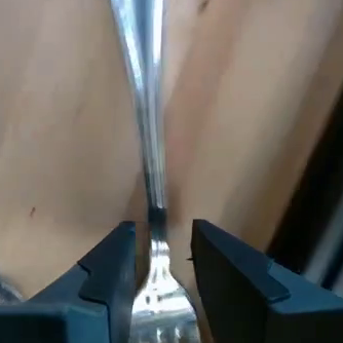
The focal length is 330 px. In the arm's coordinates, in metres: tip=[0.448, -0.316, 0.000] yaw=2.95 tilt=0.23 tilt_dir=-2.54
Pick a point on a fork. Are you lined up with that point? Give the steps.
Fork: pixel (151, 147)
Going straight down, the gripper lands at: (167, 235)
Gap right in the picture ≈ -0.006 m
Gap up in the picture ≈ 0.028 m
Picture right, in the arm's axes = (cos(yaw), sin(yaw)) = (cos(2.95), sin(2.95)) = (-0.982, 0.190)
Picture up, in the arm's axes = (-sin(yaw), cos(yaw)) = (-0.190, -0.982)
Move = gap right × picture right + gap up × picture up = -0.006 × (-0.982, 0.190) + 0.028 × (-0.190, -0.982) = (0.001, -0.029) m
Target = tip + move = (0.448, -0.316) + (0.001, -0.029) = (0.449, -0.345) m
Distance to move = √(0.001² + (-0.029)²) = 0.029 m
Lined up (within 0.02 m)? 0.029 ≥ 0.02, so no
